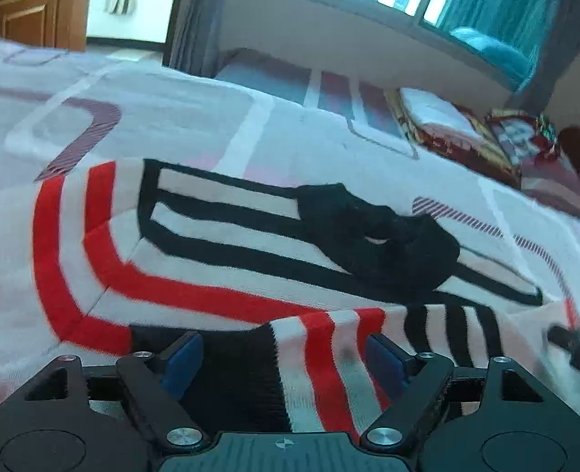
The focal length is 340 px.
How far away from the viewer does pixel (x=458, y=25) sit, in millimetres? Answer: It's roughly 2395 millimetres from the lens.
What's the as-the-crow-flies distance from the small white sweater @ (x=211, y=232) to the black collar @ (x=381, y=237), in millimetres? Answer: Just about 130 millimetres.
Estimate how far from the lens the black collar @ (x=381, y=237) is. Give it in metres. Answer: Estimated at 0.262 metres.
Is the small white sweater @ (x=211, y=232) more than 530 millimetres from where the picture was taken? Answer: No
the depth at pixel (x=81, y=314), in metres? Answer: Pixel (x=81, y=314) sits about 0.147 metres away.
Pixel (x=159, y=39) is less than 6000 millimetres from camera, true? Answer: Yes
